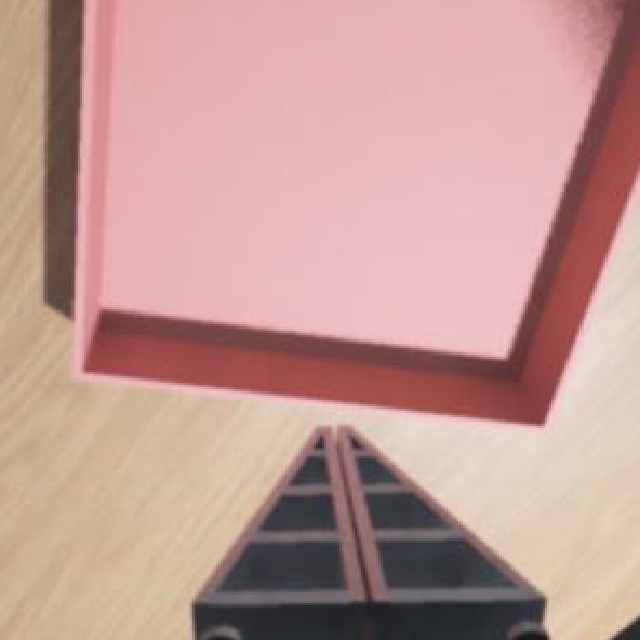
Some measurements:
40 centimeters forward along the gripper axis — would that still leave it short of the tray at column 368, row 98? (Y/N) N.
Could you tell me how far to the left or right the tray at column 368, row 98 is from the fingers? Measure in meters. 0.033 right
